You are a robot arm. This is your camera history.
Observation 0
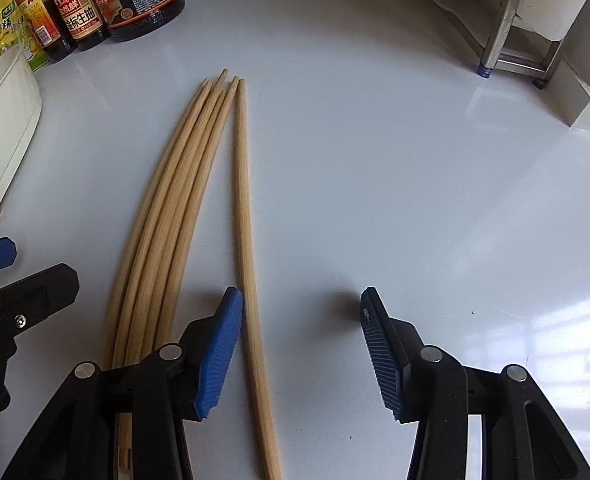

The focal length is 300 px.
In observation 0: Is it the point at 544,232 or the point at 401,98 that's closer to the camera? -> point at 544,232
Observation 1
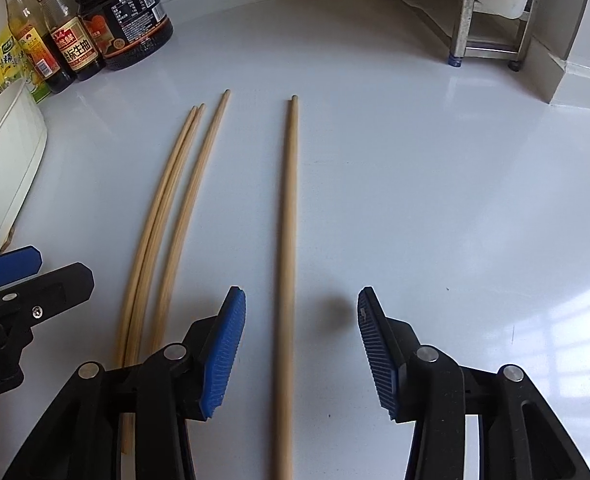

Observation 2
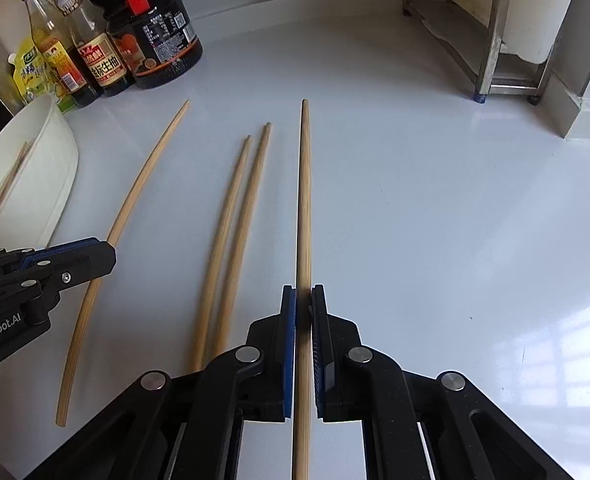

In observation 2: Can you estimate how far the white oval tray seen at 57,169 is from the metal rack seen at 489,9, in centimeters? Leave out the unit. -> 40.3
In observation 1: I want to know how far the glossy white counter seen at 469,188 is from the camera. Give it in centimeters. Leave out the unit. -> 14.3
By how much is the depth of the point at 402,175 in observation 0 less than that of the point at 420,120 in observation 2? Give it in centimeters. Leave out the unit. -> 5.9
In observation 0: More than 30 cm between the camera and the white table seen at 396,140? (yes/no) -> no
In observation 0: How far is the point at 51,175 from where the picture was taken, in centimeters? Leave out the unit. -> 17.3
